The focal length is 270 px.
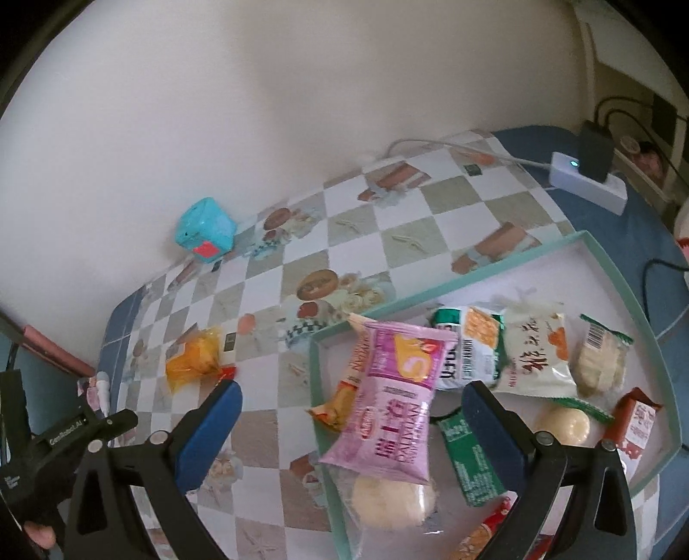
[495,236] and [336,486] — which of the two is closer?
[336,486]

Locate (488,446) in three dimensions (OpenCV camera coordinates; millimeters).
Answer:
(51, 52, 76)

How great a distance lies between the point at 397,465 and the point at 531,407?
0.381 feet

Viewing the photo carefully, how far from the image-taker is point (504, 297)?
0.676ft

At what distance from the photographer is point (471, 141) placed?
1.022 ft

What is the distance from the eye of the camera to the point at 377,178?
1.150 feet

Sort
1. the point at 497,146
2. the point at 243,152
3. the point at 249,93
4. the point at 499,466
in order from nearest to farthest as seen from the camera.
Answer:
the point at 499,466
the point at 249,93
the point at 497,146
the point at 243,152

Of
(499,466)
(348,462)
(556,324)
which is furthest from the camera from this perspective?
(556,324)

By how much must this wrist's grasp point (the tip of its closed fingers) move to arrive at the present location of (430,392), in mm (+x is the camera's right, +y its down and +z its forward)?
(46, 16, 15)

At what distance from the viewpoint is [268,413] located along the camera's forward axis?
0.241m

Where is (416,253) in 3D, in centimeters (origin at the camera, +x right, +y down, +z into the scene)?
(7.0, -5.2, 26.7)

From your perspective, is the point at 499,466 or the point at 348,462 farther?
the point at 348,462

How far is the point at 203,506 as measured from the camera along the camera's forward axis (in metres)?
0.206

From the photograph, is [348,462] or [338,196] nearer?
[348,462]

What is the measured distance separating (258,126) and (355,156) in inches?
6.27

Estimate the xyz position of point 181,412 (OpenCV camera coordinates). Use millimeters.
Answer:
(-228, 148, 286)

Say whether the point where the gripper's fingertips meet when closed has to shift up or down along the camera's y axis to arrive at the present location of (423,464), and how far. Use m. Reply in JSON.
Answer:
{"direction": "down", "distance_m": 0.054}

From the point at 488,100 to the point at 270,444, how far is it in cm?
55.1

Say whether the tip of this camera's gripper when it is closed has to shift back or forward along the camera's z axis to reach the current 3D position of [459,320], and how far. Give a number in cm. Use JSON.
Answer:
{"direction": "forward", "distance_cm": 5.8}

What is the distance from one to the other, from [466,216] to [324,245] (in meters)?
0.176

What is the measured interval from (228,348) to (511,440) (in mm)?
316

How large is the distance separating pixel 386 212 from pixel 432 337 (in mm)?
201

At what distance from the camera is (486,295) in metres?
0.213

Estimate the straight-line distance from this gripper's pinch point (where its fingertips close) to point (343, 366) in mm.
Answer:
107

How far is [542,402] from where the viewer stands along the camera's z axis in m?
0.153

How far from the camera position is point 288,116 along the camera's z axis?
12.02 inches

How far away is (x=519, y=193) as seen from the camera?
251 mm
